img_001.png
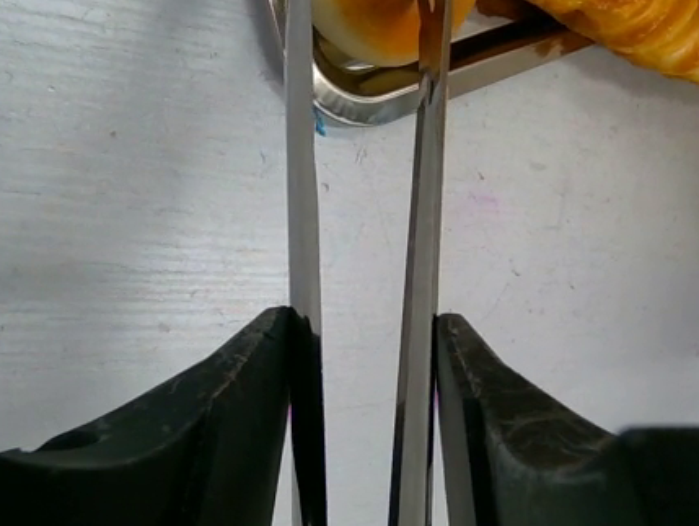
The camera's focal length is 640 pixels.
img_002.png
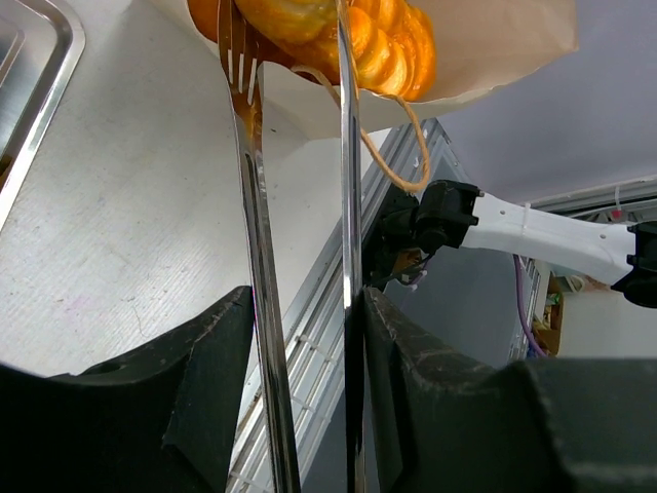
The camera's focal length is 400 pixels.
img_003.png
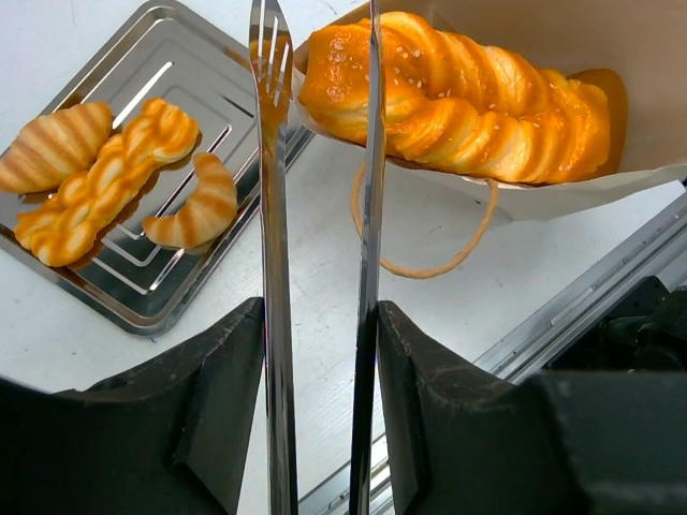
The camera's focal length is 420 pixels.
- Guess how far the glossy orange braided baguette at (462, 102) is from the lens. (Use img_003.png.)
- Around 24.5 cm.
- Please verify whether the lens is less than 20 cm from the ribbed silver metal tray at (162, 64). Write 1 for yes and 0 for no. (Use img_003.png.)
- 0
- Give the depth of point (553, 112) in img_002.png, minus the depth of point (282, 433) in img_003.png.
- 54.2 cm.
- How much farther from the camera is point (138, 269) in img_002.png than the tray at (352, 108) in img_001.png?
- 14.9 cm.
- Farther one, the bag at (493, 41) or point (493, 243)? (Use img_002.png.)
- Point (493, 243).
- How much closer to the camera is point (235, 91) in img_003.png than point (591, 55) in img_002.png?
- 8.6 cm.
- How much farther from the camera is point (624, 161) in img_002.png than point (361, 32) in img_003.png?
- 45.7 cm.
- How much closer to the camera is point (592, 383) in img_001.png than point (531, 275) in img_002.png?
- 64.7 cm.
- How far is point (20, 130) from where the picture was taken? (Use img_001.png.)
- Around 19.4 cm.
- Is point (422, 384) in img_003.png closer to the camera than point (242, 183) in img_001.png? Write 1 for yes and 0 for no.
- 1
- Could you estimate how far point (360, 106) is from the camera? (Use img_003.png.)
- Around 23.5 cm.
